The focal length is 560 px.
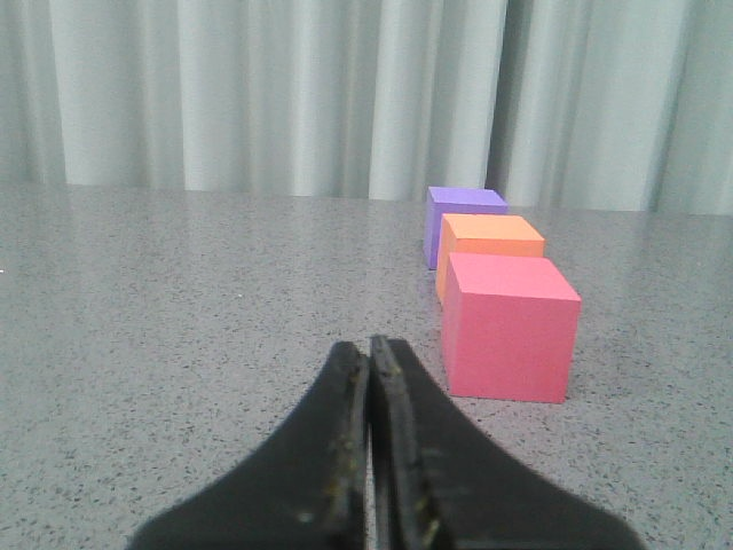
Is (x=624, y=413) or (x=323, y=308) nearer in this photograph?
(x=624, y=413)

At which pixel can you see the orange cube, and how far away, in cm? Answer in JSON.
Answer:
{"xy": [490, 237], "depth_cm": 36.9}

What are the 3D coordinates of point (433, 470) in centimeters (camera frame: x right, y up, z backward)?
(0.8, -2.7, -7.0)

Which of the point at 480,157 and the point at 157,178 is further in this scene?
the point at 157,178

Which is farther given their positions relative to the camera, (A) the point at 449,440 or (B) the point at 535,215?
(B) the point at 535,215

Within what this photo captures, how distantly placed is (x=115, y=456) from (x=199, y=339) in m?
0.106

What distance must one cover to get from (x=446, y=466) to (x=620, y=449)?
0.768 ft

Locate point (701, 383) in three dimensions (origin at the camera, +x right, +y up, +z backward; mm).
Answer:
(193, -77, -327)

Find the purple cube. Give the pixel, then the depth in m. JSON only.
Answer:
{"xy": [462, 206], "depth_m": 0.463}

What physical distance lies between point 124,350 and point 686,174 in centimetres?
71.6

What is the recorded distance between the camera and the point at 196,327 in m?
0.361

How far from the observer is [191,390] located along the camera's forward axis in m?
0.295

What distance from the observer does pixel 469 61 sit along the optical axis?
670mm

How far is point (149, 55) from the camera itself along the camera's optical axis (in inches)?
27.35

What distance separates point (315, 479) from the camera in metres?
0.068

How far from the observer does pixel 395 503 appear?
0.080 m

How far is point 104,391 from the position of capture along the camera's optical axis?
0.950 feet

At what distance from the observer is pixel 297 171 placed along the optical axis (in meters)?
0.713

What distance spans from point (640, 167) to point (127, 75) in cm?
64.8

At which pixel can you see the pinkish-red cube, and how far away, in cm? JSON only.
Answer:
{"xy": [507, 334], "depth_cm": 28.7}
